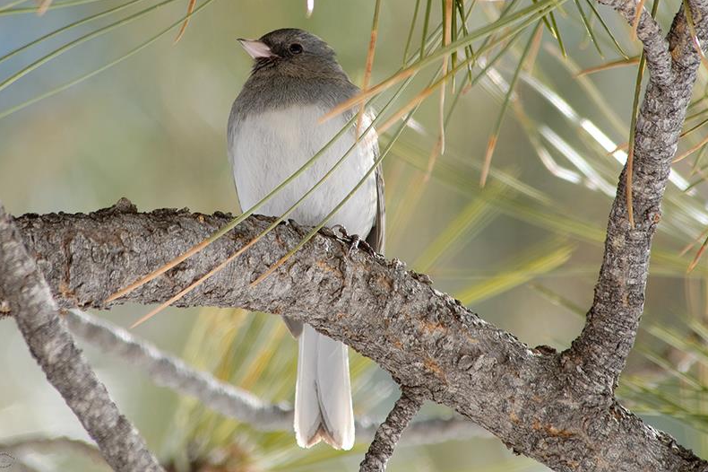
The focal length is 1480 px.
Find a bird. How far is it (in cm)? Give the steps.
Location: (275, 157)
Edges: (289, 28), (337, 447)
Apparent size = sqrt((337 - 289)^2 + (447 - 28)^2) = 422 px
Real size ≈ 16.4 cm
Depth = focal length * real size / apparent size = 1480 * 16.4 / 422 = 57.5 cm
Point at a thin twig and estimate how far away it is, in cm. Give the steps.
Location: (227, 391)
Edges: (69, 325), (484, 435)
Apparent size = sqrt((484 - 69)^2 + (435 - 325)^2) = 429 px
Real size ≈ 14.7 cm
Depth = focal length * real size / apparent size = 1480 * 14.7 / 429 = 50.7 cm
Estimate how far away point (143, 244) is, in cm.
41.5
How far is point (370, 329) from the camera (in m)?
0.444
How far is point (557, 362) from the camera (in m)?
0.449
